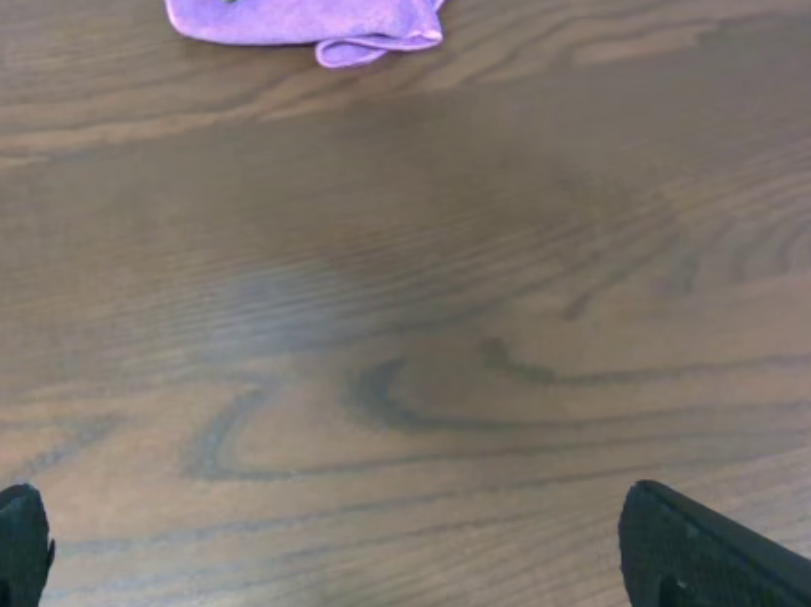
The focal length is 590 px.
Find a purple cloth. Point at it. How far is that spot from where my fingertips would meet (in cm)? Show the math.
Where the fingertips would meet: at (323, 529), depth ≈ 9.5 cm
Purple cloth: at (363, 22), depth ≈ 37.9 cm
Ahead = object depth - fingertip depth = 37.9 - 9.5 = 28.4 cm
Right of the fingertips ≈ 2.5 cm
Down from the fingertips ≈ -22.1 cm
Total distance = sqrt(ahead^2 + right^2 + down^2) = sqrt(28.4^2 + 2.5^2 + (-22.1)^2) = 36.1 cm
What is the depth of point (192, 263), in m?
0.353
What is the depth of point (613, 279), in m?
0.351
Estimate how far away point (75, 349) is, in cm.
33.3
